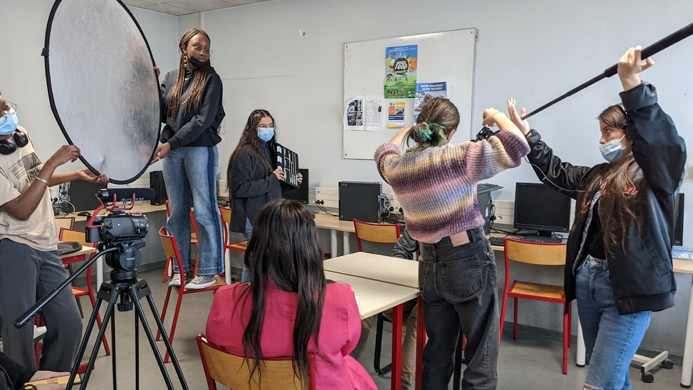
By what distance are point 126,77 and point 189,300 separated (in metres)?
3.34

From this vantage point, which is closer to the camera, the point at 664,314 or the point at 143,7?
the point at 664,314

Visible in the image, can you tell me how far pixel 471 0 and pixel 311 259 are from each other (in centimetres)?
315

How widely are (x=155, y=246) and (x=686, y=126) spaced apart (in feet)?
16.5

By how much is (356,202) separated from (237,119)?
6.05 feet

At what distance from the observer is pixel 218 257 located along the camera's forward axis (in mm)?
2750

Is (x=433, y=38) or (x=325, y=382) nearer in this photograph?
(x=325, y=382)

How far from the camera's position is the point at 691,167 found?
3295mm

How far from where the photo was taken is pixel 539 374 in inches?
123

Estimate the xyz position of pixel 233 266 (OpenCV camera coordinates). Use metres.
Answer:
(-1.21, 0.77, 5.65)

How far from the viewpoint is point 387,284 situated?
2429mm

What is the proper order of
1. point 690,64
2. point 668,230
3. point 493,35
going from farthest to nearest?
point 493,35 > point 690,64 > point 668,230

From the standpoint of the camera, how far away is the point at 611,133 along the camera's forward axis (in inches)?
85.3

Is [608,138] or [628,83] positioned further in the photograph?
[608,138]

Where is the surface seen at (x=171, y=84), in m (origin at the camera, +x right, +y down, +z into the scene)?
(-0.84, -0.52, 2.51)

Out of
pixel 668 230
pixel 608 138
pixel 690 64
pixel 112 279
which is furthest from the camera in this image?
pixel 690 64

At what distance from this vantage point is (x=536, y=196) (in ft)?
12.1

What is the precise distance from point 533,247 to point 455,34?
181 cm

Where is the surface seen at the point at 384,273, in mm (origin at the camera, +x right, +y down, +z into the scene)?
(189, 394, 2632)

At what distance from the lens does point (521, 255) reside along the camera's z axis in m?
3.26

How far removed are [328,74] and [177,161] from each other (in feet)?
8.48

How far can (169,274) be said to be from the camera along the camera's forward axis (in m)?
4.80

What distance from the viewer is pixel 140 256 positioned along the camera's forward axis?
151cm
